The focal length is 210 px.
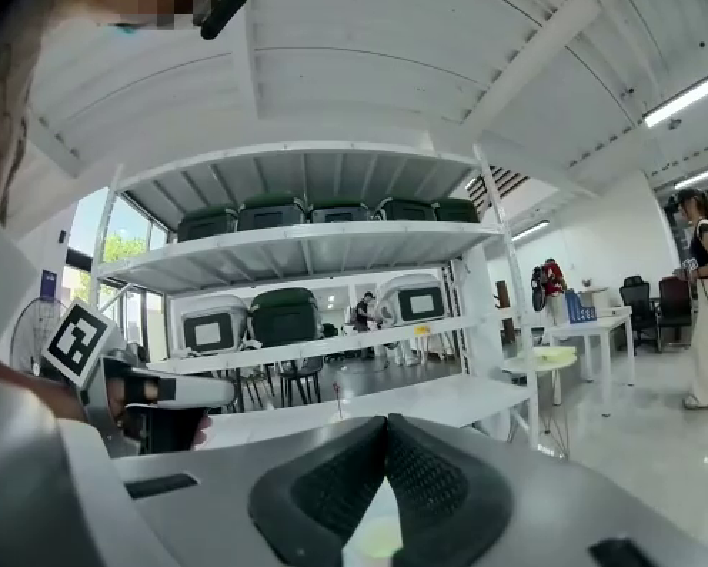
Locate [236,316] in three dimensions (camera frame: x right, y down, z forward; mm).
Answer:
(-500, 128, 873)

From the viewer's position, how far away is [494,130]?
1.857 meters

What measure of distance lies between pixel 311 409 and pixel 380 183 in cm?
137.5

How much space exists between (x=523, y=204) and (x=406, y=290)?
12.895 feet

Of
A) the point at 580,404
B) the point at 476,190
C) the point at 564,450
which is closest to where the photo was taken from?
the point at 564,450

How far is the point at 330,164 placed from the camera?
1.080 m

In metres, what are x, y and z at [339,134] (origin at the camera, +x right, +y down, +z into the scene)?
(-0.160, -1.245, 1.676)

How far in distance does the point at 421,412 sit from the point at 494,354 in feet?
2.661

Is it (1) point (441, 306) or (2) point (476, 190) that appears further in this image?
(2) point (476, 190)

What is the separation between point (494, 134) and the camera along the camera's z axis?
194.9cm

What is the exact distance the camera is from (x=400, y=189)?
134.9 cm

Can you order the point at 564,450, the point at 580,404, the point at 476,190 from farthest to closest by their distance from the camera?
the point at 476,190 → the point at 580,404 → the point at 564,450

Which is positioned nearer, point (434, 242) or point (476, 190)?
point (434, 242)

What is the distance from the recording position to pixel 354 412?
38.18 inches

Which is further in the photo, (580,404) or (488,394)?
(580,404)

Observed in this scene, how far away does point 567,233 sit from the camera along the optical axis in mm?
3073

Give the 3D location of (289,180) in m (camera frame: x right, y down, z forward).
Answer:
(-0.370, -0.572, 1.169)

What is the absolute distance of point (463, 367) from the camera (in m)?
1.402

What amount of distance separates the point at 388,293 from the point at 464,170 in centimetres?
90.9

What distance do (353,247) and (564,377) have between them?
9.539 feet

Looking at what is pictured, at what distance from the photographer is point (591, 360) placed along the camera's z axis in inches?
56.39

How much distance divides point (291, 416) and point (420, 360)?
307.0 centimetres

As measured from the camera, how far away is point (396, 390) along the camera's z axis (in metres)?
1.237
